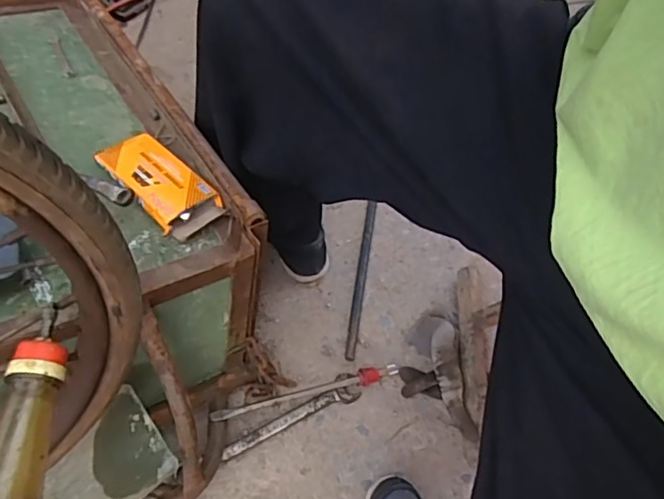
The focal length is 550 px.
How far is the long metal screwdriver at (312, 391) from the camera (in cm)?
78.5
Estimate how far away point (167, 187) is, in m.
0.63
